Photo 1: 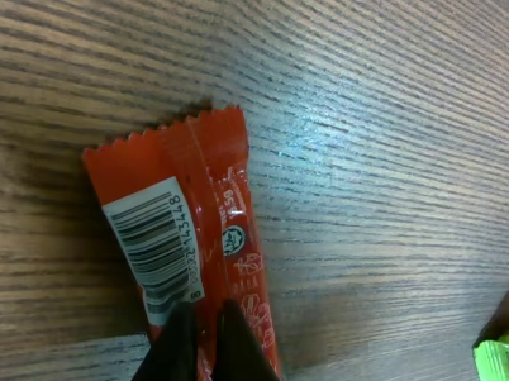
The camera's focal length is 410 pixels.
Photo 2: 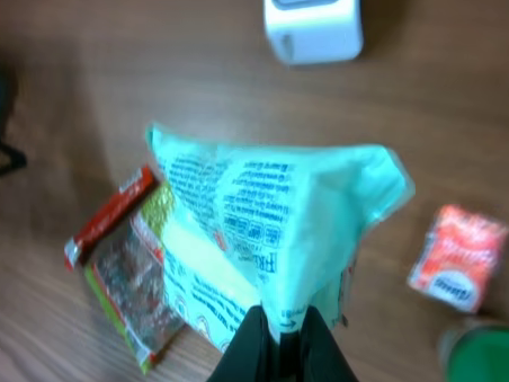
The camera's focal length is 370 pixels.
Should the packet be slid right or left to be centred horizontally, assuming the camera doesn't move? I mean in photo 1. right
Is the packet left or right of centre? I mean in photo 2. right
